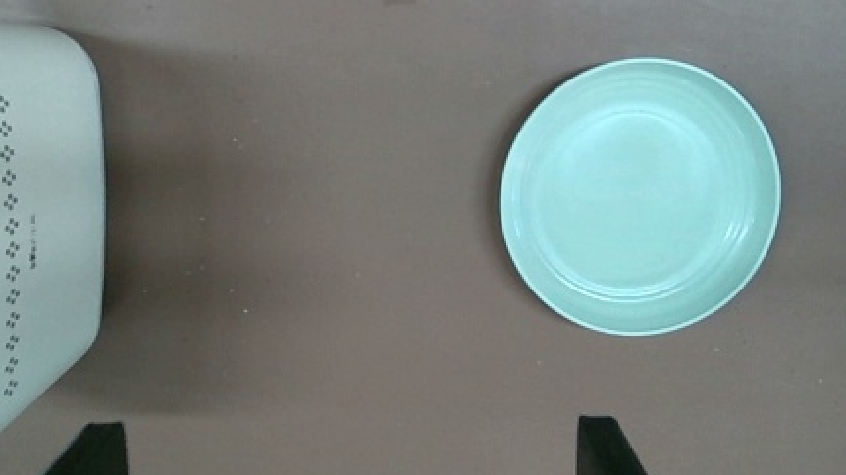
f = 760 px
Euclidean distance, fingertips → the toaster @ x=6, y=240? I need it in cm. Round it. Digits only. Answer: 31
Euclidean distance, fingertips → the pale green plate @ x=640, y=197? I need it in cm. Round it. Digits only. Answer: 43
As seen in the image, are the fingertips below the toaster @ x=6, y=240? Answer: yes
